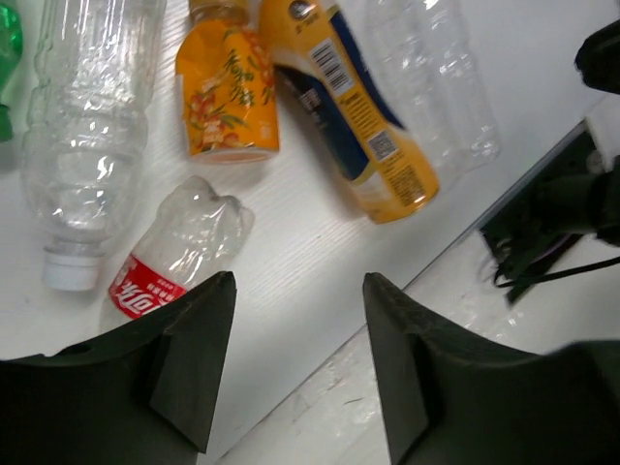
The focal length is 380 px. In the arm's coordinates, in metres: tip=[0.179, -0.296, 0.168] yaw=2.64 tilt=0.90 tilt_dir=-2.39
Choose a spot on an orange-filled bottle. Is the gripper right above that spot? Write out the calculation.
Orange-filled bottle: pixel (225, 67)
Going straight down, the gripper lands at: (239, 254)
Error right in the picture: about -0.012 m
Error up in the picture: about 0.119 m
Picture right, in the arm's axes = (cos(yaw), sin(yaw)) = (cos(2.64), sin(2.64)) = (-0.877, 0.481)
Picture up, in the arm's axes = (-sin(yaw), cos(yaw)) = (-0.481, -0.877)
Move = error right * picture right + error up * picture up = -0.012 * (-0.877, 0.481) + 0.119 * (-0.481, -0.877) = (-0.047, -0.110) m
New position = tip + move = (0.179, -0.296) + (-0.047, -0.110) = (0.132, -0.406) m
Distance to move = sqrt((-0.047)^2 + (-0.110)^2) = 0.120 m
Lined up (within 0.02 m)? 0.120 >= 0.02, so no
